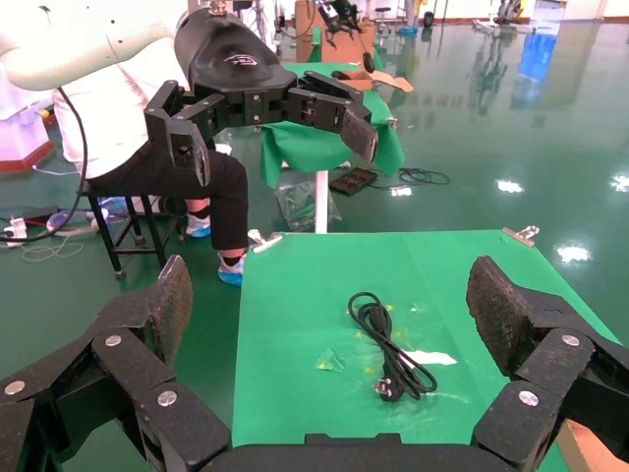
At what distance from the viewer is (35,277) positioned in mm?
2025

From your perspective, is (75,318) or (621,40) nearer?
(75,318)

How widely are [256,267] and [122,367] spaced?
0.766m

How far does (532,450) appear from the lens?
0.069 metres

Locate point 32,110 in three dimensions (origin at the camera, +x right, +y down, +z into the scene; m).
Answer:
(-2.070, -0.921, 3.063)

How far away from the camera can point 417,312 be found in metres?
0.743

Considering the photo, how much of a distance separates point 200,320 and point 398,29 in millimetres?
5294

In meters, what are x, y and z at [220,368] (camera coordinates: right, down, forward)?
(-0.357, 0.502, 1.606)

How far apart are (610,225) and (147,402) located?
9.338 ft

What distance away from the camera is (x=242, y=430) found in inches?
21.49

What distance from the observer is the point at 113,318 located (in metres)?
0.107

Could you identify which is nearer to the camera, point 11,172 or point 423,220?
point 423,220

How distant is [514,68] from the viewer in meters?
4.938

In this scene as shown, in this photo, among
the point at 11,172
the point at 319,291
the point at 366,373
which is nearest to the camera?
the point at 366,373

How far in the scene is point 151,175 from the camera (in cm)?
153.3

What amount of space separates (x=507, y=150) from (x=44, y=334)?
3129mm

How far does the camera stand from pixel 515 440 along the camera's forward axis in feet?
0.232

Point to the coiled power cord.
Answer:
[389,344]
